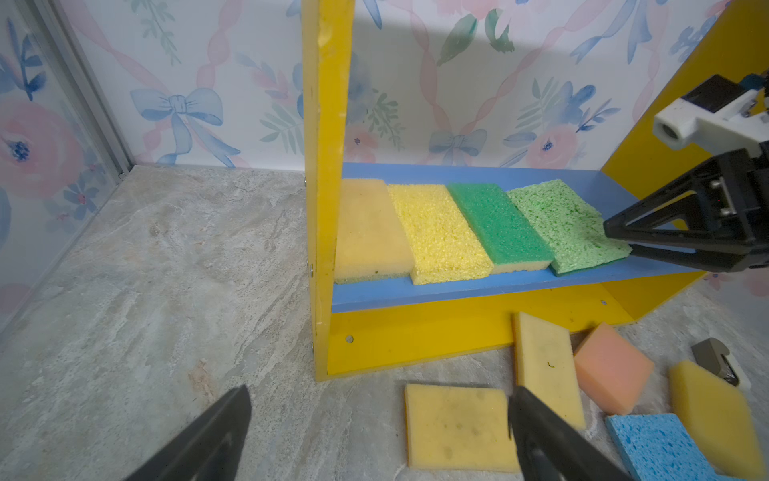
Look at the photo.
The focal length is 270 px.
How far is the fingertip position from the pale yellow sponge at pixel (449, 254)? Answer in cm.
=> 16.7 centimeters
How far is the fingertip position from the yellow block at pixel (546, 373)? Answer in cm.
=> 32.7 centimeters
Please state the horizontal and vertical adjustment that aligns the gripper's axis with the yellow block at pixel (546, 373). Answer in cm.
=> right: 20.9 centimeters, down: 18.8 centimeters
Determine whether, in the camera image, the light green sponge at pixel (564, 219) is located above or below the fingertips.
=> above
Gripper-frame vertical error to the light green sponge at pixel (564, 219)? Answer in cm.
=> down: 2.2 centimeters
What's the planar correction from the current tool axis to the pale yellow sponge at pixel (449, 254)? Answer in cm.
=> right: 6.7 centimeters, down: 2.6 centimeters
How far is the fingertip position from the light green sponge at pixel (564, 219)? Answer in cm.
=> 30.9 centimeters
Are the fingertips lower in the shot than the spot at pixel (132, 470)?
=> no
